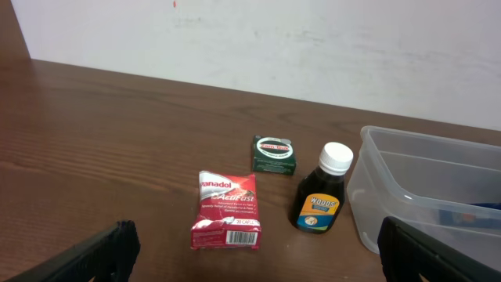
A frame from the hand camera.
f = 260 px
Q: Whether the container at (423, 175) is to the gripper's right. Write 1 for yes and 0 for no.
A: 1
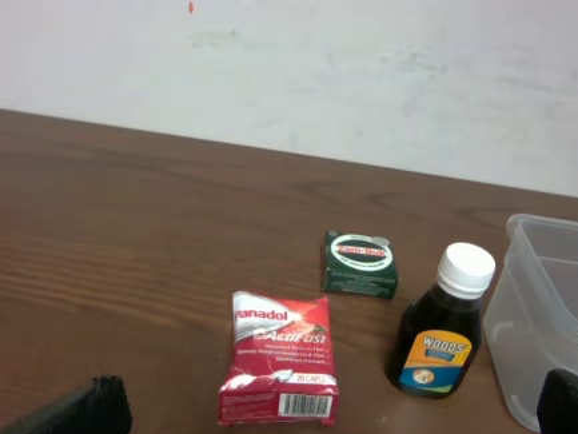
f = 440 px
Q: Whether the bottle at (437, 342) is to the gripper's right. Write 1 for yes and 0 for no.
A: 1
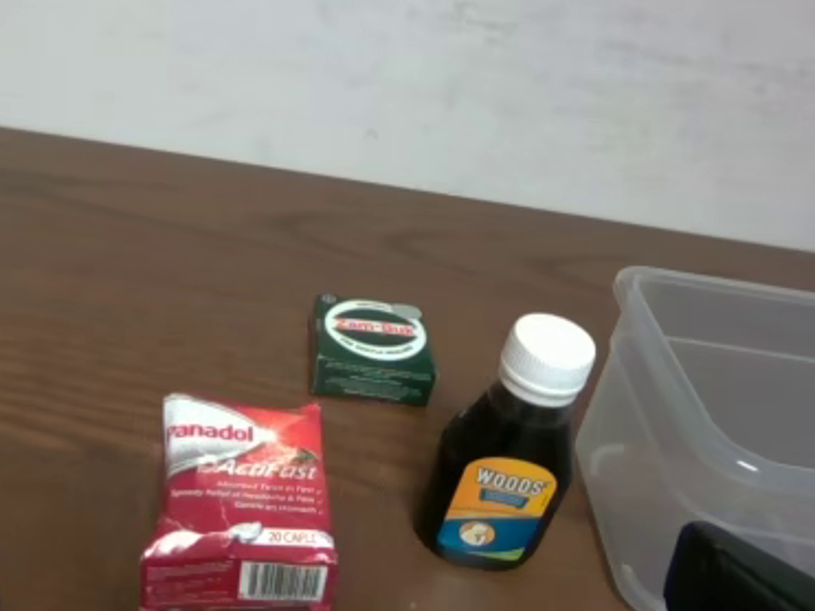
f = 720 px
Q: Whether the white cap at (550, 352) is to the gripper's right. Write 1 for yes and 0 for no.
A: 1
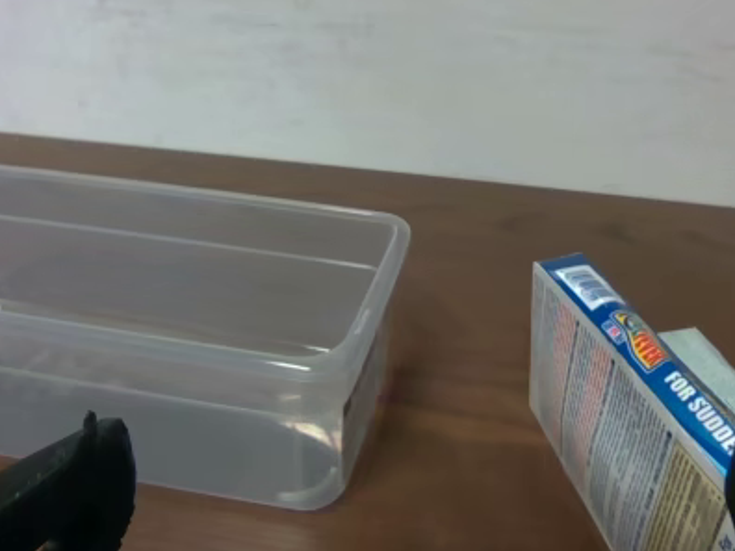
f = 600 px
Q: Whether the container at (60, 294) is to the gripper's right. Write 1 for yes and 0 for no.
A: 0
